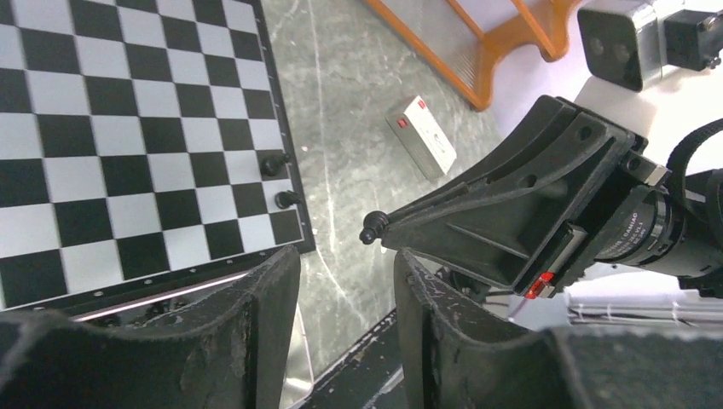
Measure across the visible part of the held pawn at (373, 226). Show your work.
Actual size ~ 2.0 cm
Opposite edges: (364, 244), (381, 211)
Size in pixels = sqrt((381 - 364)**2 + (244 - 211)**2) = 37 px
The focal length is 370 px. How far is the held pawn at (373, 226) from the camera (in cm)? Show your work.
Depth = focal length * actual size / size in pixels = 370 * 2.0 / 37 = 20.0 cm
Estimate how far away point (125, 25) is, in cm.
30.0
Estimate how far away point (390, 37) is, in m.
0.567
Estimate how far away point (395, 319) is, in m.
0.460
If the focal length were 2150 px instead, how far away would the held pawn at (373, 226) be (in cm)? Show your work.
Depth = focal length * actual size / size in pixels = 2150 * 2.0 / 37 = 116.2 cm
